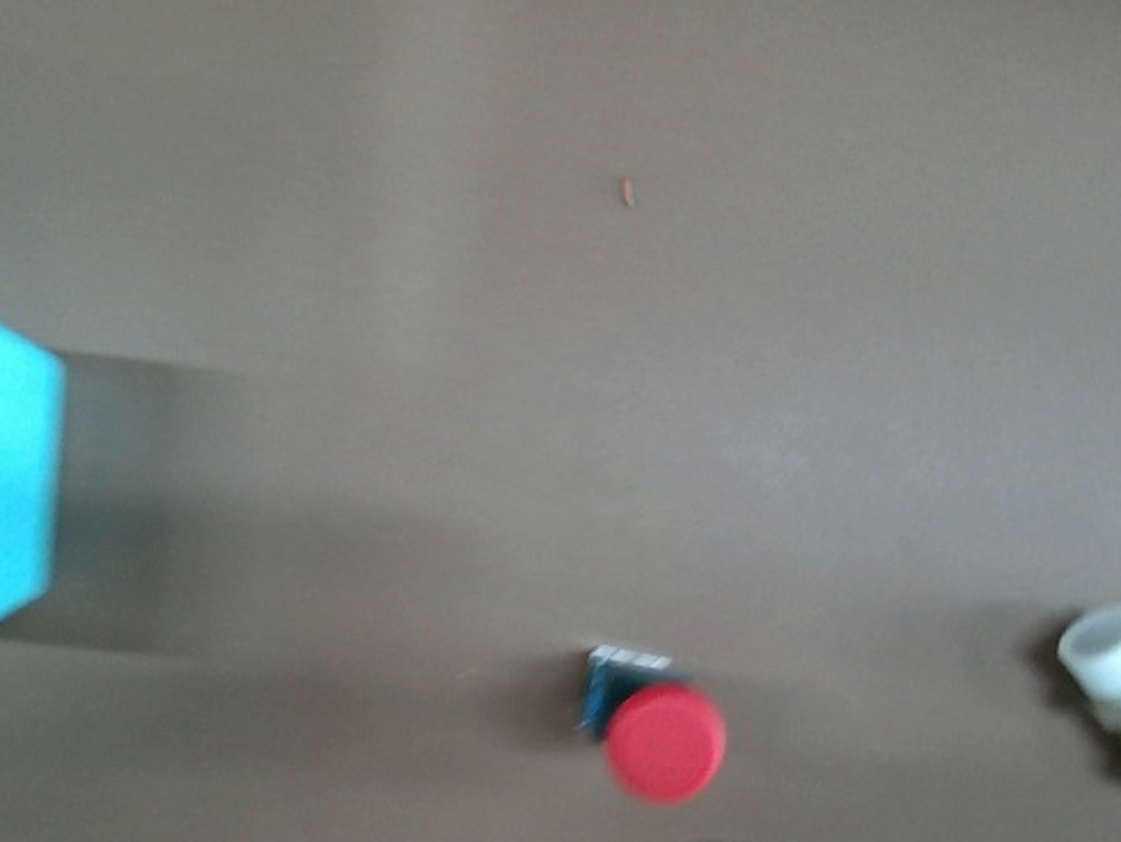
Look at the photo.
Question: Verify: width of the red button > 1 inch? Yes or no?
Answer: yes

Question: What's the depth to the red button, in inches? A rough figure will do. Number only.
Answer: 12

